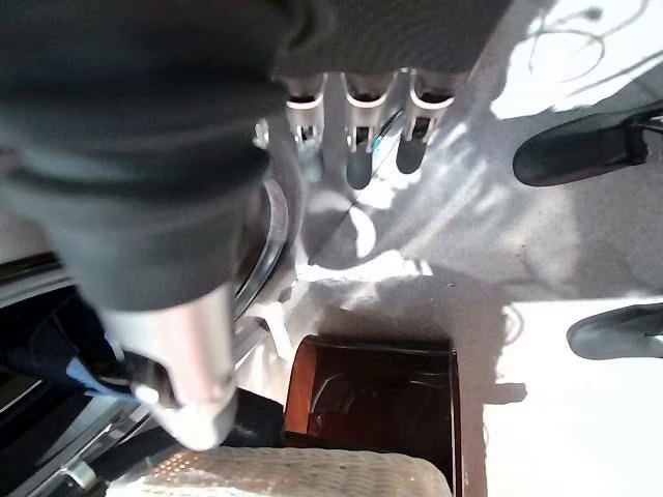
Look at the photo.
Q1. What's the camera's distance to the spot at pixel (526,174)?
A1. About 48.2 centimetres from the camera.

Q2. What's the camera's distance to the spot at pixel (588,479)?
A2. About 54.3 centimetres from the camera.

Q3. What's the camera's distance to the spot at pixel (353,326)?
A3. About 67.3 centimetres from the camera.

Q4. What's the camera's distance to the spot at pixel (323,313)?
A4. About 69.4 centimetres from the camera.

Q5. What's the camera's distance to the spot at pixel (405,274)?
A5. About 59.5 centimetres from the camera.

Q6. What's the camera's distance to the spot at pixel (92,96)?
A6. About 4.2 centimetres from the camera.

